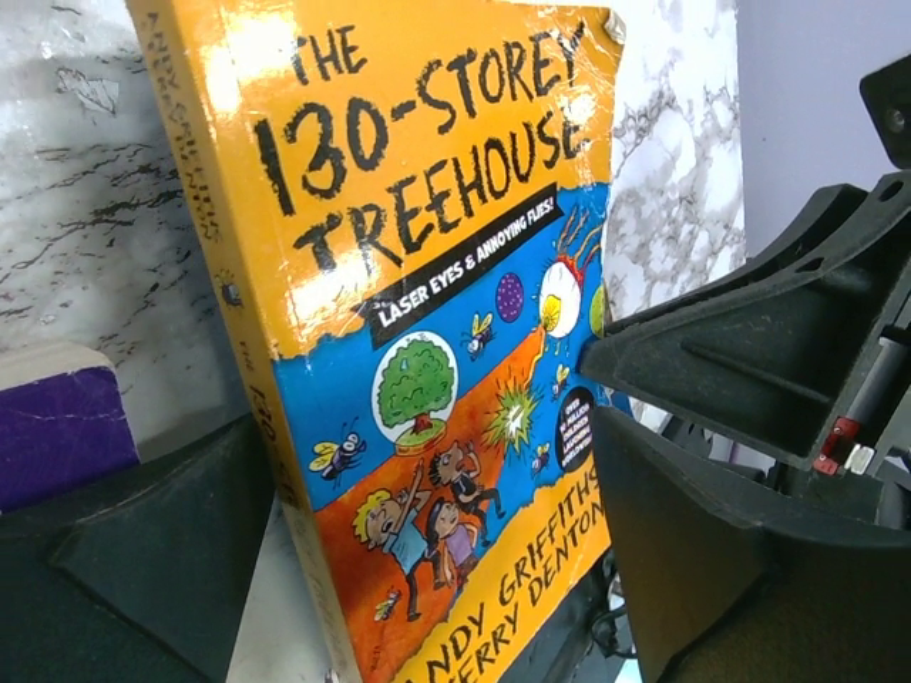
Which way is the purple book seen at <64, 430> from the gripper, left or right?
left
